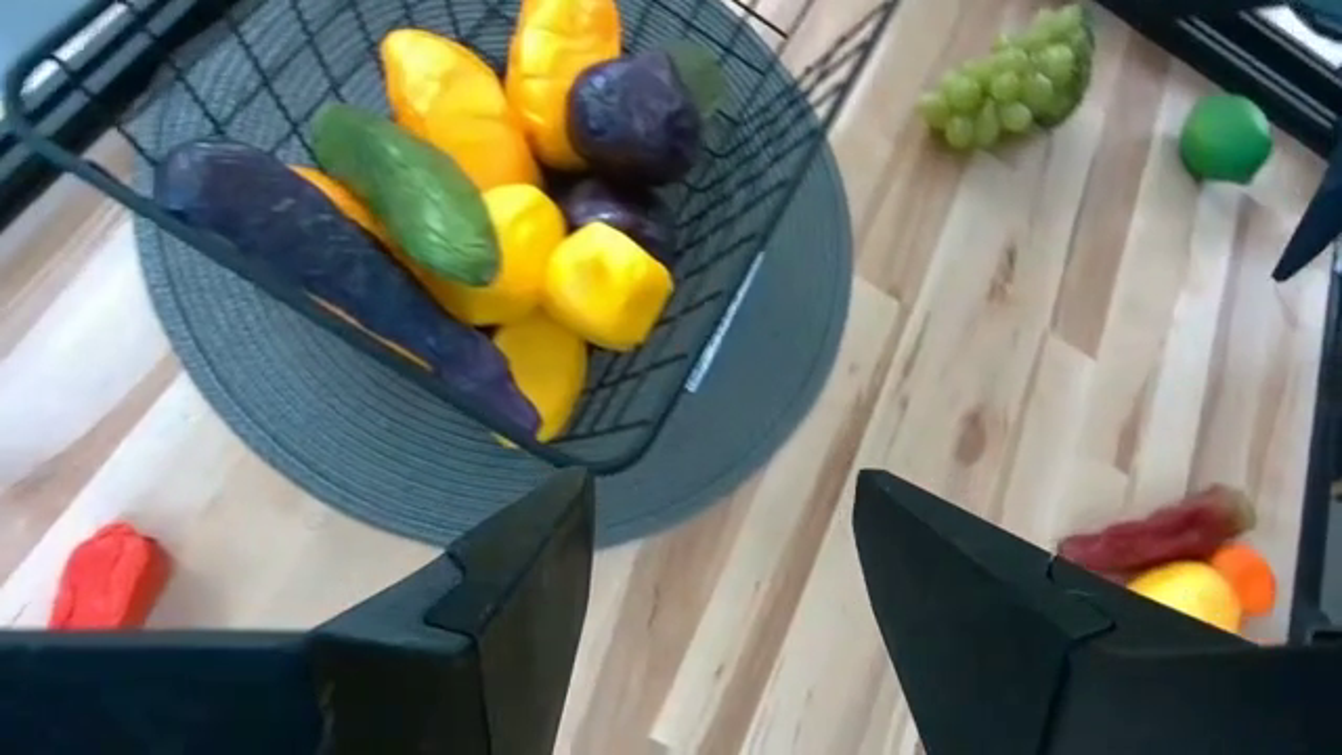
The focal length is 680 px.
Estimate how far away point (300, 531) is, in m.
0.298
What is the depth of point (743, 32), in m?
0.430
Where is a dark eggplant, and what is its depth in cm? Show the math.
Position in the image: (225, 187)
Edge pixels: (169, 152), (506, 361)
Span in pixels = sqrt((506 - 169)^2 + (361 - 152)^2) = 397 px
Real span ≈ 14.1 cm
Depth = focal length * real span / span in pixels = 680 * 14.1 / 397 = 24.2 cm
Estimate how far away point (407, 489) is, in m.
0.314
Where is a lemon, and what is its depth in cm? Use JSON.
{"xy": [1185, 586], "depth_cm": 36.9}
